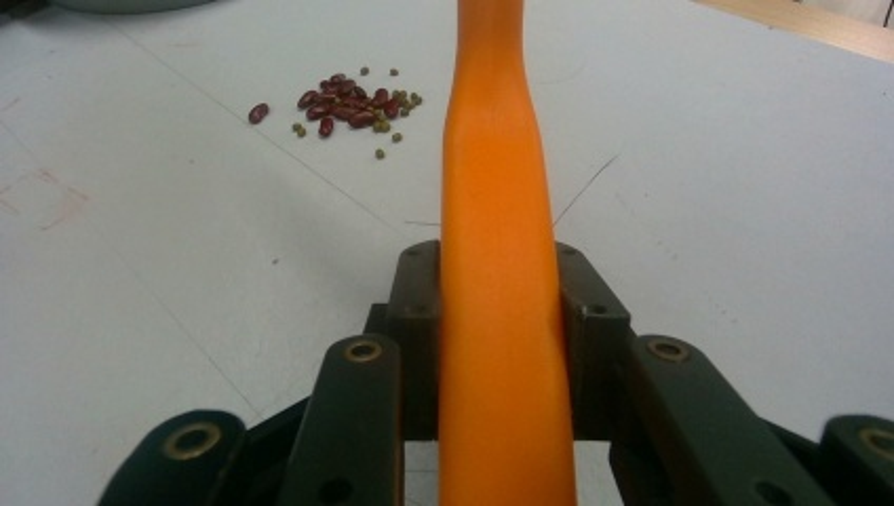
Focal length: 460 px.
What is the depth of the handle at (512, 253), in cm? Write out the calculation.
True span ≈ 2.3 cm
Endpoints: (441, 253), (555, 253)
Span in pixels = 555 - 441 = 114 px
Distance = focal length · true span / span in pixels = 460 · 2.3 / 114 = 9.3 cm
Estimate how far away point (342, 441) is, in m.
0.053
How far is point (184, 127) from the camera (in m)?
0.257
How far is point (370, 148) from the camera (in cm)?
24.6
